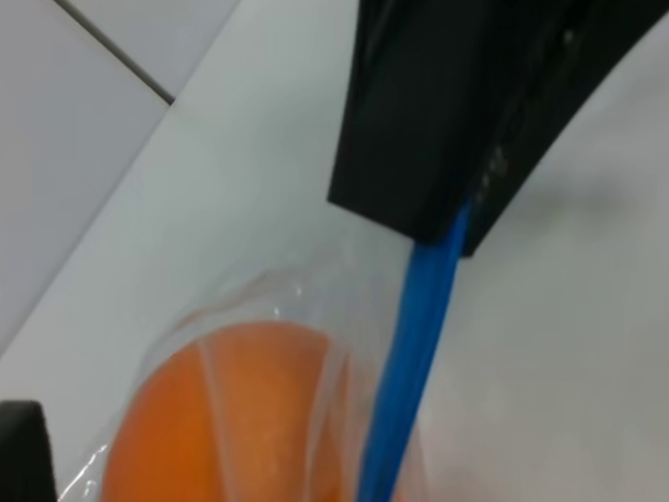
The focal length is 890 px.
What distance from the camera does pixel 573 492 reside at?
258mm

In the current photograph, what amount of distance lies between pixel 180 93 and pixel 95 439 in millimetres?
224

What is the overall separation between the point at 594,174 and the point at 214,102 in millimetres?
261

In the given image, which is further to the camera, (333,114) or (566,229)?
(333,114)

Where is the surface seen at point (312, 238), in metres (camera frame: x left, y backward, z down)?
(0.010, -0.395, -0.006)

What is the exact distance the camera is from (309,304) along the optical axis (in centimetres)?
37.1

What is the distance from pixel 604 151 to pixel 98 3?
0.29 m

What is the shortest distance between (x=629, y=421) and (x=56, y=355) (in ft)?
0.99

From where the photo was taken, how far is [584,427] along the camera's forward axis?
0.27 m

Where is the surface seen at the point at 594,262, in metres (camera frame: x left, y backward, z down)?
(-0.088, -0.299, 0.004)

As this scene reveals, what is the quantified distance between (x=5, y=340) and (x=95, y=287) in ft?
0.17

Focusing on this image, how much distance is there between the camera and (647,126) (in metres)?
0.32

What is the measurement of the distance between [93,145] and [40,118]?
36 millimetres

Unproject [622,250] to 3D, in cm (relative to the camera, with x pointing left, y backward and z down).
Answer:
(-9.6, -29.5, 0.0)

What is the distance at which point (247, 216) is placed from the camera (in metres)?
0.43

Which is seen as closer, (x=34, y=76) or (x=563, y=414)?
(x=563, y=414)

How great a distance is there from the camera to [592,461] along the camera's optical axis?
0.26 meters

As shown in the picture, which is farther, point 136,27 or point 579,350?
point 136,27

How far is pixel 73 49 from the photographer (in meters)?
0.47

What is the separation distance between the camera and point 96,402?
0.42m

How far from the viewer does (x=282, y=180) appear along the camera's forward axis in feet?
1.42
